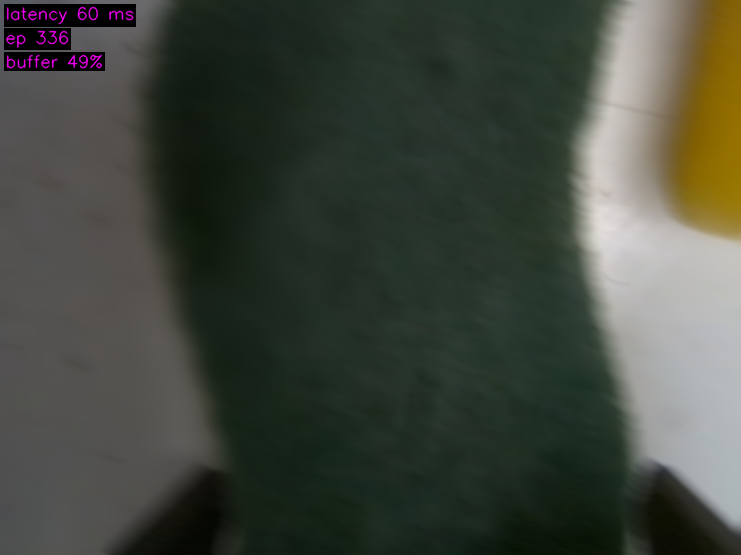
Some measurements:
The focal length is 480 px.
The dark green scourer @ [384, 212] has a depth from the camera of 7.1 centimetres.
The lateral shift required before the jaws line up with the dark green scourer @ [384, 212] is 0.6 centimetres left.
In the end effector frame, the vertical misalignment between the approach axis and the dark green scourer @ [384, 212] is 5.6 centimetres up.
